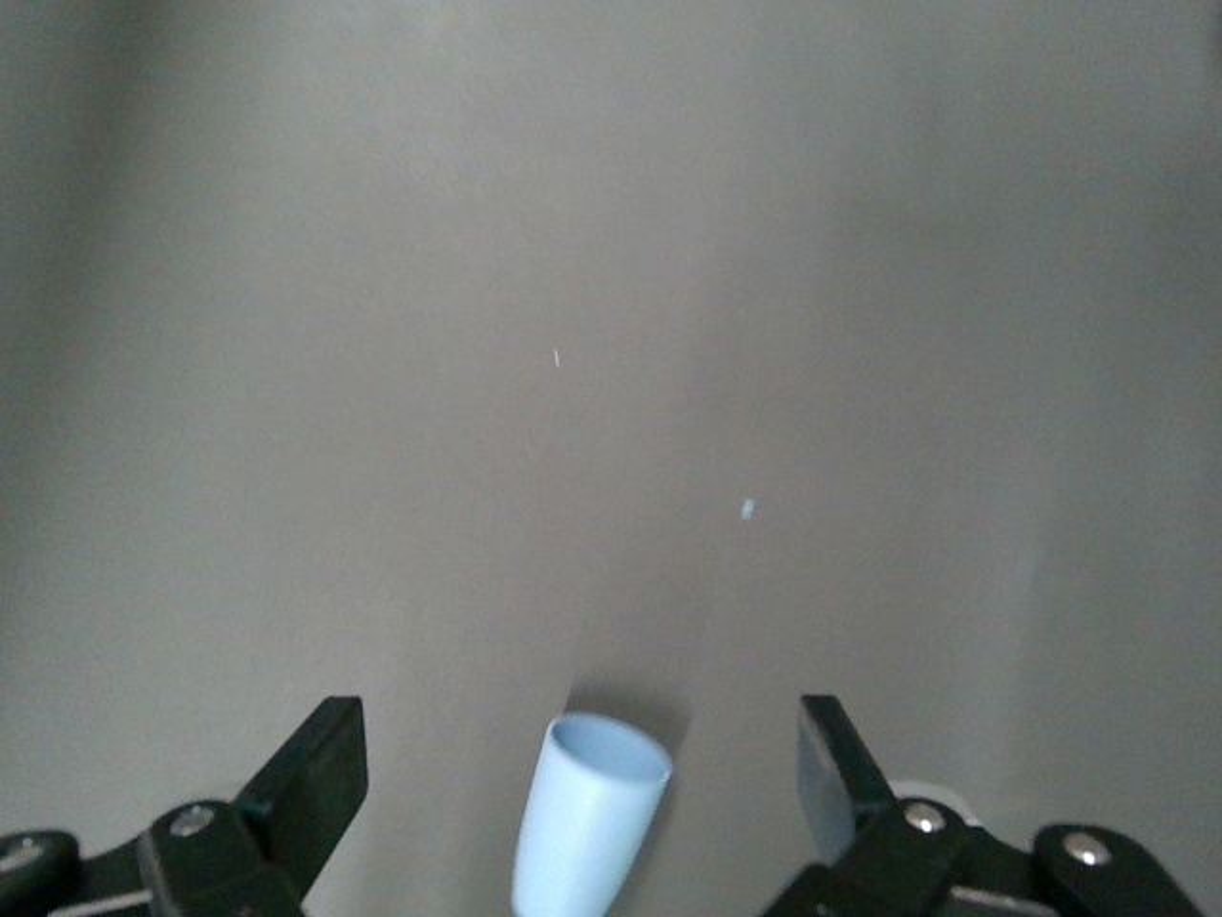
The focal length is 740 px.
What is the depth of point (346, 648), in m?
0.468
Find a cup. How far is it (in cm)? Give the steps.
Location: (575, 803)
Opposite edges: (527, 806), (642, 839)
Size in pixels = sqrt((642 - 527)^2 + (839 - 806)^2) = 120 px
True size ≈ 6.9 cm
Distance = focal length * true size / size in pixels = 740 * 6.9 / 120 = 42.5 cm
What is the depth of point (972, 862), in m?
0.099
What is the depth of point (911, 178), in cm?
51.3
